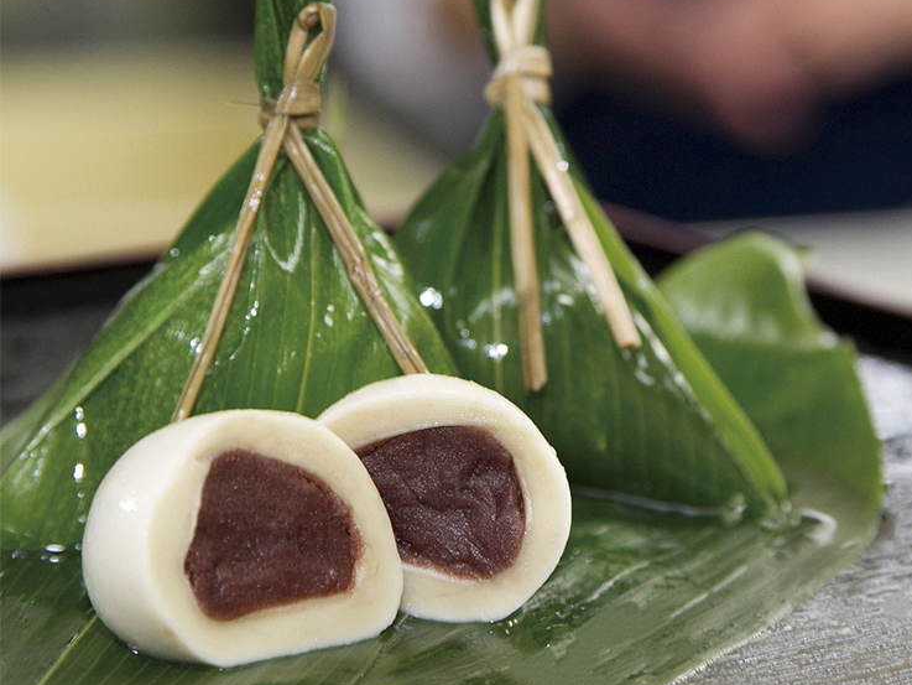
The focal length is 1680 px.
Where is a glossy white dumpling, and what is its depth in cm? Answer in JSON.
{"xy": [168, 524], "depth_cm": 20.6}
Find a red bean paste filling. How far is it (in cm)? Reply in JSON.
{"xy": [267, 538], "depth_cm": 21.3}
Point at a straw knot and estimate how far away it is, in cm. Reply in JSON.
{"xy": [552, 166], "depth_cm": 26.1}
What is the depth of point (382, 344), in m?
0.240
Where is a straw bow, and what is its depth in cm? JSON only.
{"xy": [321, 192], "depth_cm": 23.9}
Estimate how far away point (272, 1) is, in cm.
23.4
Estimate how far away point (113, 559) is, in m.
0.206
